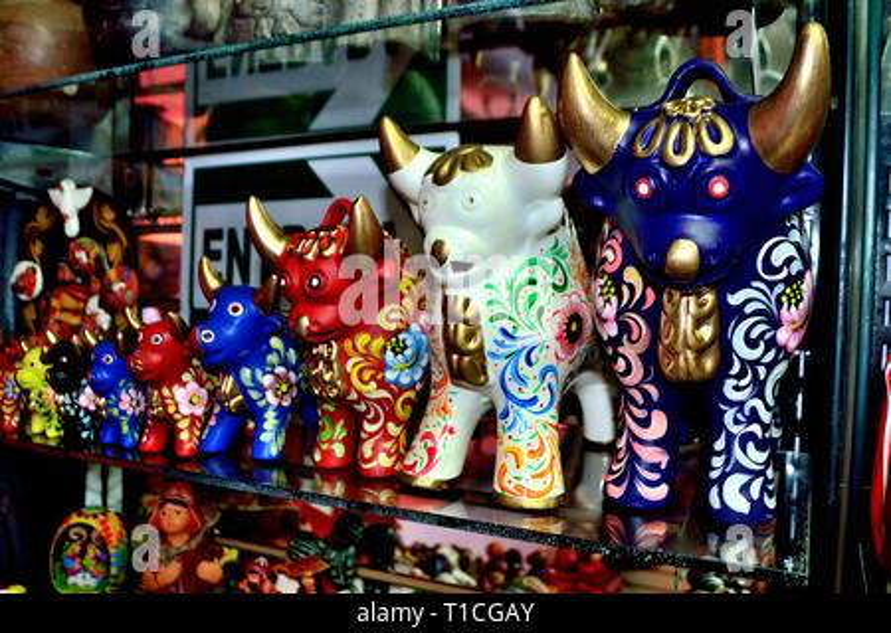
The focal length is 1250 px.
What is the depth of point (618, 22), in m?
1.00
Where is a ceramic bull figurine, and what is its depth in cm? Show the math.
Location: (699, 266)
Edges: (707, 64), (711, 511)
Size in pixels = √((711 - 707)² + (511 - 64)²) = 447 px
Actual size ≈ 25.8 cm
Depth = focal length × actual size / size in pixels = 1250 × 25.8 / 447 = 72.1 cm
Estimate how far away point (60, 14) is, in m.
1.01
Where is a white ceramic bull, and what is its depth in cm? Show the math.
Location: (499, 305)
Edges: (484, 147), (523, 507)
Size in pixels = √((523 - 484)² + (507 - 147)²) = 362 px
Actual size ≈ 23.0 cm
Depth = focal length × actual size / size in pixels = 1250 × 23.0 / 362 = 79.4 cm
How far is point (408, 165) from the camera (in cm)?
82.4
